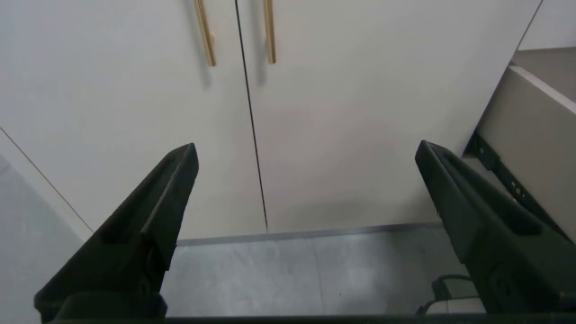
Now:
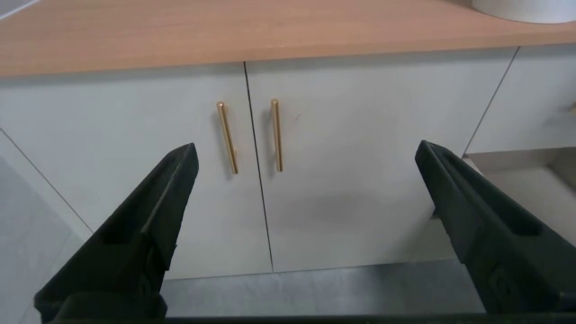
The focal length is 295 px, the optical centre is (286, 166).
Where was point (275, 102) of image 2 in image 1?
out of view
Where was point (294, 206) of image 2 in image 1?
[292, 131]
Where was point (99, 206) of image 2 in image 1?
[36, 122]
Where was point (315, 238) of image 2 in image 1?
[318, 183]
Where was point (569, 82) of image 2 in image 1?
out of view
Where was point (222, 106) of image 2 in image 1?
out of view
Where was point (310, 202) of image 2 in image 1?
[312, 125]
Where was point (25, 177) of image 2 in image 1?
out of view
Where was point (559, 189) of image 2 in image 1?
out of view
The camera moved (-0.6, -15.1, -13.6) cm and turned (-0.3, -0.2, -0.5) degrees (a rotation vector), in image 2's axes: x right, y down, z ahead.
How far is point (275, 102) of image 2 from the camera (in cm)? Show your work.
Match in image 1: out of view, so can't triangulate
Estimated depth: about 42.7 cm
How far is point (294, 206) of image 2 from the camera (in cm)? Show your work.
Match in image 1: (292, 131)
Lens distortion: small
Corrected for the turn = (292, 131) rotated by (0.3, 0.2, 0.5) degrees = (293, 129)
Shift in y = 129 - 206 = -77 px
Pixels from centre = 129 - 166 = -37 px
Depth = (focal length * move down - pixels from centre * move ahead) / shift = (295 * (-15.1) - (-37) * (-13.6)) / (-77) = (-4454.5 - 503.2) / (-77) = -4957.7 / (-77) = 64.4 cm
